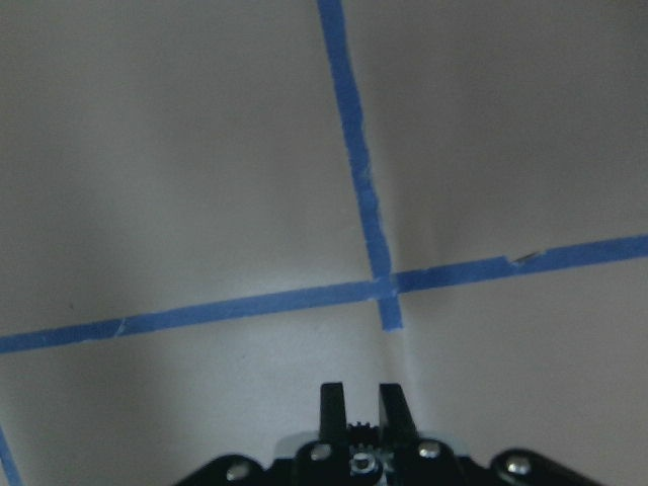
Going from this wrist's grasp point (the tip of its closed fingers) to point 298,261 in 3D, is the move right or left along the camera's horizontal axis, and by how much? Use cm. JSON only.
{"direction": "left", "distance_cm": 2.5}

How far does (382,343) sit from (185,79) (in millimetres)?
152

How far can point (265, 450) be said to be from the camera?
0.247 meters

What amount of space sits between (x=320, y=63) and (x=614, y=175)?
131mm

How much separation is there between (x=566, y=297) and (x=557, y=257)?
0.061 feet

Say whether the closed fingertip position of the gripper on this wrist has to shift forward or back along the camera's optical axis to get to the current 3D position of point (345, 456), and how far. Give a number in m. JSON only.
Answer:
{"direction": "back", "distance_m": 0.046}

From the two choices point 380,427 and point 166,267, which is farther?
point 166,267

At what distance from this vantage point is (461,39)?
7.52 inches

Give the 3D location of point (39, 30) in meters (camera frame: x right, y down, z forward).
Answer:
(-0.133, -0.100, 0.218)

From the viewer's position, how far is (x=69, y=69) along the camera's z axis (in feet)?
0.721

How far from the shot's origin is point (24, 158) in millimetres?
233

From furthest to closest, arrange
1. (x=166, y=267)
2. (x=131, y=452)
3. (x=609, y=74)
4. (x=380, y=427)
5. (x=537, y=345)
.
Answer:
(x=131, y=452), (x=166, y=267), (x=537, y=345), (x=609, y=74), (x=380, y=427)

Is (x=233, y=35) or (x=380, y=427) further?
(x=233, y=35)

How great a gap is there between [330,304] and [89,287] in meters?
0.126

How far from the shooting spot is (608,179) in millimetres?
194

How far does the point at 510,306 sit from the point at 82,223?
21.0 cm

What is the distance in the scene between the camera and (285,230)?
0.722 feet

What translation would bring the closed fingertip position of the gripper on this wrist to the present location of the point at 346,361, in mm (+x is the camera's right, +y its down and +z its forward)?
(-2, -1, 69)

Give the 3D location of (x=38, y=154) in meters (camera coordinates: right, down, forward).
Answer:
(-0.142, -0.045, 0.232)

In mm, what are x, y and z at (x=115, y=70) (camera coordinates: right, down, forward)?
(-97, -81, 216)

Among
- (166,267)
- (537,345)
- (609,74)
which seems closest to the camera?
(609,74)

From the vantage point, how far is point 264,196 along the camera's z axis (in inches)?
8.58

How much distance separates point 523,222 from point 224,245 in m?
0.137

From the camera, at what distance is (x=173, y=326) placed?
24.0 cm

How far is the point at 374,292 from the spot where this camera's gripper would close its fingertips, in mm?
70

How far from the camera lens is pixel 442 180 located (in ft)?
0.669

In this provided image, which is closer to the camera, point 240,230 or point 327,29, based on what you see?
point 327,29
